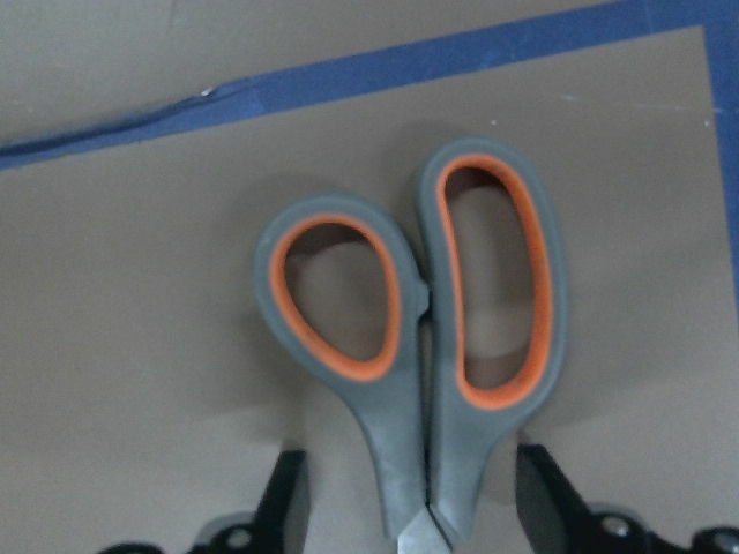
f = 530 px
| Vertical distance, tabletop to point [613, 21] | 0.0 centimeters |
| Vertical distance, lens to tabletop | 14.1 centimeters |
